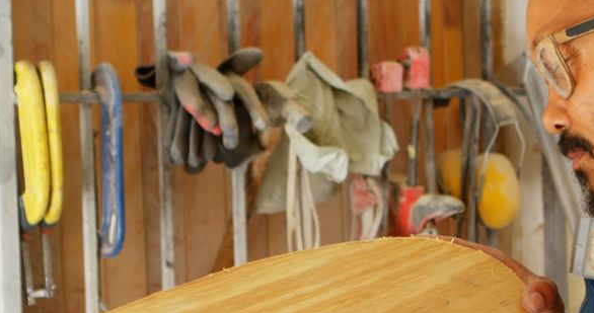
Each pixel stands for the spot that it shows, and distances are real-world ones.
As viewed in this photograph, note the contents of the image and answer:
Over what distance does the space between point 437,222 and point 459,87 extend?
362 mm

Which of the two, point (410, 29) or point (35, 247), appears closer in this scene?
point (35, 247)

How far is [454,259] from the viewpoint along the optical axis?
1.07m

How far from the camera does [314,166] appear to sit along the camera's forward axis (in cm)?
207

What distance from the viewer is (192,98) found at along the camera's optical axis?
76.6 inches

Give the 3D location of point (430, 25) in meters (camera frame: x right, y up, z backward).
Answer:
(0.37, 0.36, -2.48)

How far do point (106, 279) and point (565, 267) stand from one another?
4.14 ft

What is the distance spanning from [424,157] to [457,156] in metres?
0.17

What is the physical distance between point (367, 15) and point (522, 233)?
788 millimetres

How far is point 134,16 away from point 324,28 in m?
0.56

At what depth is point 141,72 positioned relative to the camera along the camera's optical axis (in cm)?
213

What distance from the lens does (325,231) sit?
2592mm

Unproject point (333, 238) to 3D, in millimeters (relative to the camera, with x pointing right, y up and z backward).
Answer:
(108, -240, -2615)

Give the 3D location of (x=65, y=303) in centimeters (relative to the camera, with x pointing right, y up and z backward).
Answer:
(-58, -37, -227)

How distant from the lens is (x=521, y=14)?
2576 mm

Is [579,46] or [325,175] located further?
[325,175]

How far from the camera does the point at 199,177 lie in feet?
7.86

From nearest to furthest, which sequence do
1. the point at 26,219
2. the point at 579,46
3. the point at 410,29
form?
the point at 579,46
the point at 26,219
the point at 410,29

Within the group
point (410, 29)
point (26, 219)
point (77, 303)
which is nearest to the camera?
point (26, 219)

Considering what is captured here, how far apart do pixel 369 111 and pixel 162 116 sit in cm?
50

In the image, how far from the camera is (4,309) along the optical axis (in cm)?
190

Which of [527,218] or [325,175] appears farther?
[527,218]

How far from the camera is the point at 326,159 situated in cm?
206
